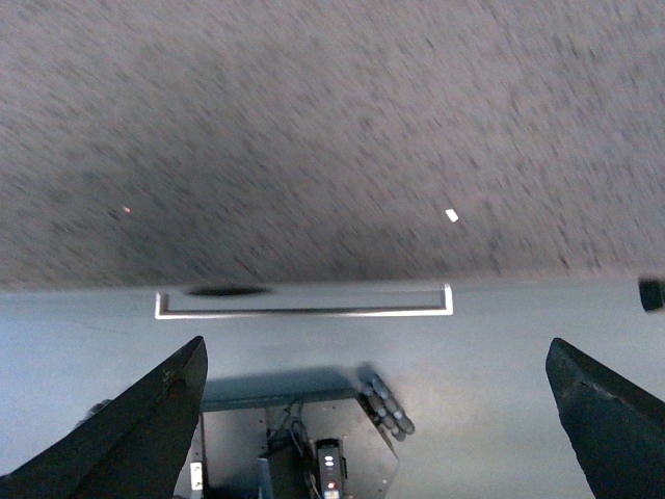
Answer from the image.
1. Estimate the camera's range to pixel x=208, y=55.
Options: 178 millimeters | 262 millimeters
178 millimeters
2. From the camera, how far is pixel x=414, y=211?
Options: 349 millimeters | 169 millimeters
169 millimeters
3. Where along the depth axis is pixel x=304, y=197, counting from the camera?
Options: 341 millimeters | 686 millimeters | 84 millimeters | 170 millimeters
170 millimeters
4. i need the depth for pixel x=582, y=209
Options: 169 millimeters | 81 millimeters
169 millimeters
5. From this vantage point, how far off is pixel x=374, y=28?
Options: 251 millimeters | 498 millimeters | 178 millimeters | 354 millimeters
178 millimeters
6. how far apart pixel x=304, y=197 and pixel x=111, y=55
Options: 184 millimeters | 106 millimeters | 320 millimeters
106 millimeters
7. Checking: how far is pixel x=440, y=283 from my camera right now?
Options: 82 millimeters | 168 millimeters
168 millimeters
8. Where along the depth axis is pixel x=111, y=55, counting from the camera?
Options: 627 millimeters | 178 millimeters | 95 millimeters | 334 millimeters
178 millimeters
